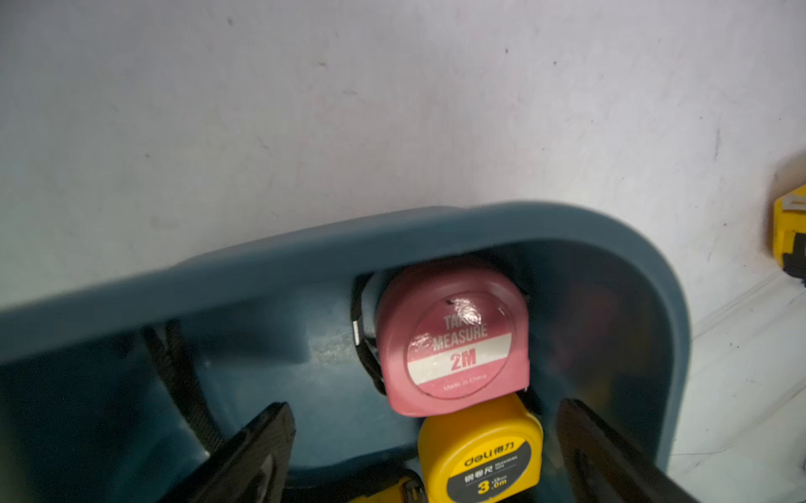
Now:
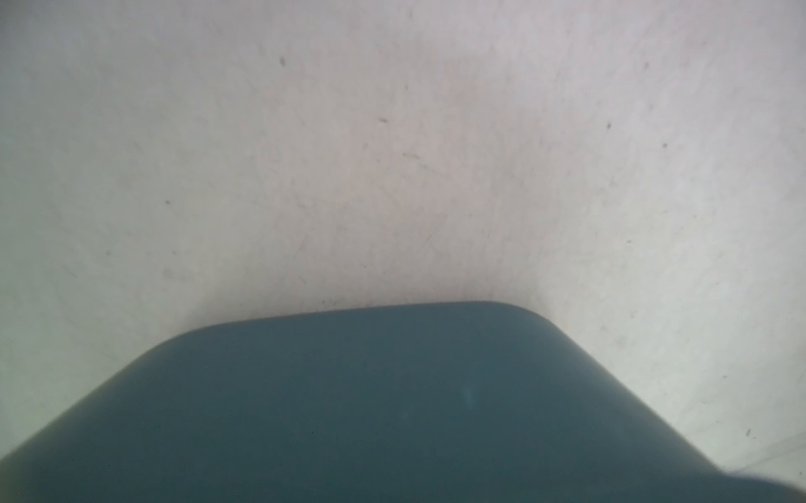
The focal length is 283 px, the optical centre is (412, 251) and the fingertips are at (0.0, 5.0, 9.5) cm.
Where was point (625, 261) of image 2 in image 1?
[544, 167]
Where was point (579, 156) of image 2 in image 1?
[488, 79]
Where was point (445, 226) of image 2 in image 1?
[389, 152]
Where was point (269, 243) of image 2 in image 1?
[242, 184]
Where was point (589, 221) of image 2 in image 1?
[507, 134]
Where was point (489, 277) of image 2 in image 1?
[434, 194]
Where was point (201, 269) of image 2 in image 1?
[185, 214]
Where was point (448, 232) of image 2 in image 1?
[393, 157]
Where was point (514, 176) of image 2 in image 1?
[438, 101]
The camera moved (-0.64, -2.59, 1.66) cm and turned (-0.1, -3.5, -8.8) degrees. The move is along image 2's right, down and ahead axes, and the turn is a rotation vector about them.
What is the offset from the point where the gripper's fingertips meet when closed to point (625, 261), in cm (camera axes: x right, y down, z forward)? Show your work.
In image 1: (544, 167)
Lens distortion: small, but non-square pixels can throw off triangulation
Depth by eye ≈ 9.3 cm
Right of the camera = (x - centre x) × depth / focal length = (625 - 412) × 9.3 / 283 = 7.0 cm
Down from the camera = (y - centre y) × depth / focal length = (261 - 251) × 9.3 / 283 = 0.3 cm
From the fingertips = (right, down, depth) - fingertips = (7.0, 0.3, 9.3) - (0.0, 5.0, 9.5) = (7.0, -4.7, -0.2) cm
Between the fingers? no
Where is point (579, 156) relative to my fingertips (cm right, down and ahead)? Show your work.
In image 1: (488, 79)
Lens distortion: small, but non-square pixels can throw off triangulation
Depth by eye ≈ 7.9 cm
Right of the camera ≈ 4.7 cm
Down from the camera ≈ -2.5 cm
From the fingertips = (right, down, depth) - fingertips = (4.7, -2.5, 7.9) - (0.0, 5.0, 9.5) = (4.7, -7.5, -1.6) cm
Between the fingers? no
